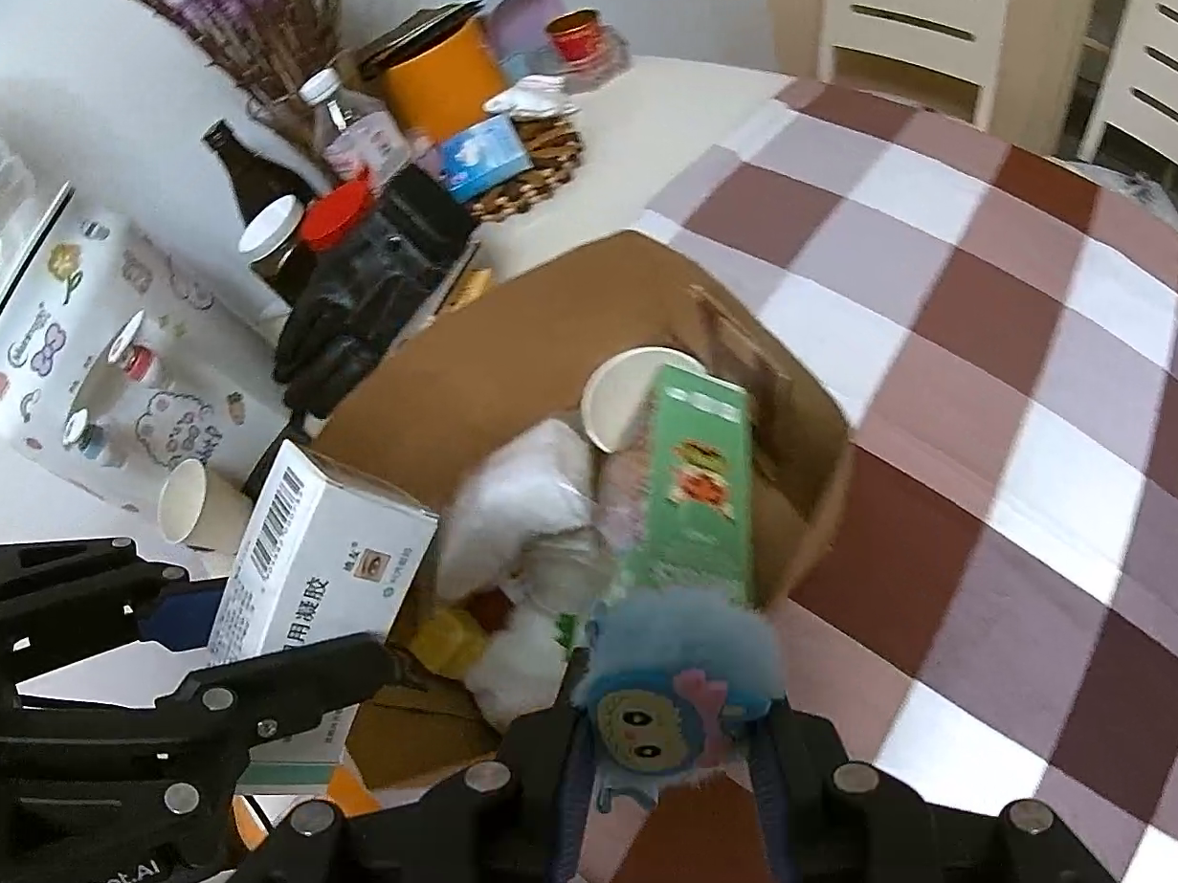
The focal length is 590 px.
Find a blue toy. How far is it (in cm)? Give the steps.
Location: (682, 666)
Edge pixels: (586, 712), (782, 665)
Size in pixels = sqrt((782 - 586)^2 + (712 - 665)^2) = 202 px
True size: about 3.5 cm
Depth = focal length * true size / size in pixels = 590 * 3.5 / 202 = 10.2 cm
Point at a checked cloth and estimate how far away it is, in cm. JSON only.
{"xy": [1098, 580], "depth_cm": 29.4}
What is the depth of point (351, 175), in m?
0.411
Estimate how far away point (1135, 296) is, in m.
0.345
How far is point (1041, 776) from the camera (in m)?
0.261
